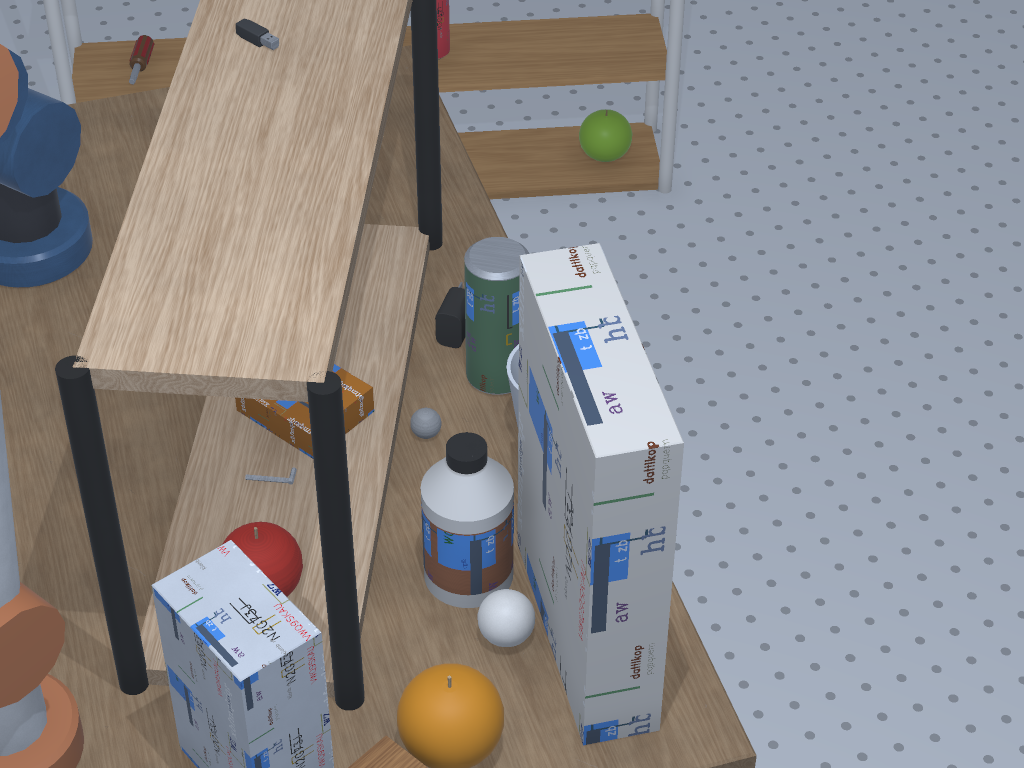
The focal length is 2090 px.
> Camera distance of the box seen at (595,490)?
approximately 1.30 meters
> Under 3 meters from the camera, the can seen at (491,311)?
yes
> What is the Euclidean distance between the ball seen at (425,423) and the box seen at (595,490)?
approximately 0.41 meters
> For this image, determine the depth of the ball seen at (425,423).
approximately 1.69 meters
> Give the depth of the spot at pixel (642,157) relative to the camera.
approximately 3.18 meters
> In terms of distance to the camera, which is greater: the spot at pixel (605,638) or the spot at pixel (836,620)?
the spot at pixel (836,620)
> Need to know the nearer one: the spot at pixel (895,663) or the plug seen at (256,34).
the plug seen at (256,34)
